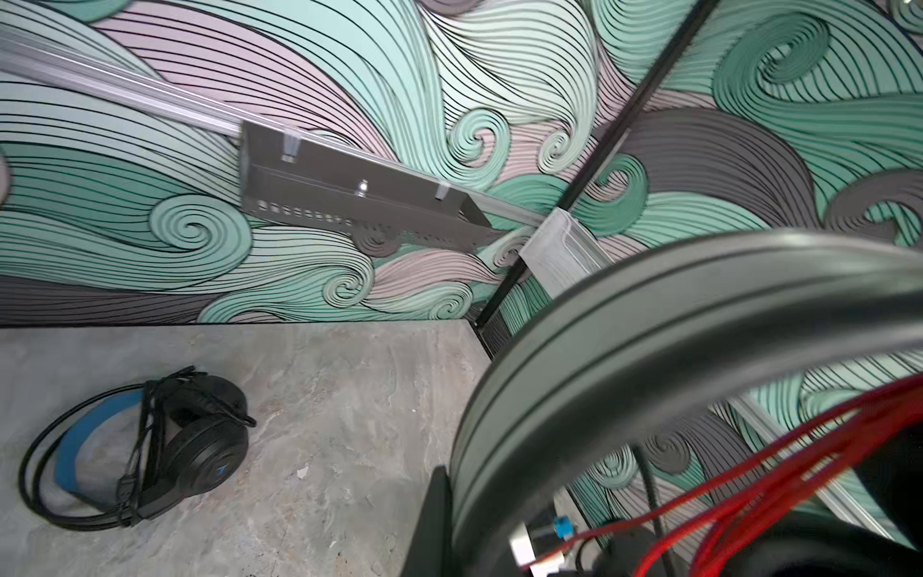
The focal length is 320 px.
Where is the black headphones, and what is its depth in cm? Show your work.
Position in the image: (190, 463)
Endpoints: (109, 391), (161, 513)
Apparent size = √((161 − 109)² + (513 − 391)²) = 133 px
Physical size ≈ 18.0 cm
Depth = focal length × physical size / apparent size = 320 × 18.0 / 133 = 43.3 cm
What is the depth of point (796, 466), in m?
0.11
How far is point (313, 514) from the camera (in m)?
0.51
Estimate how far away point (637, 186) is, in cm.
74.9
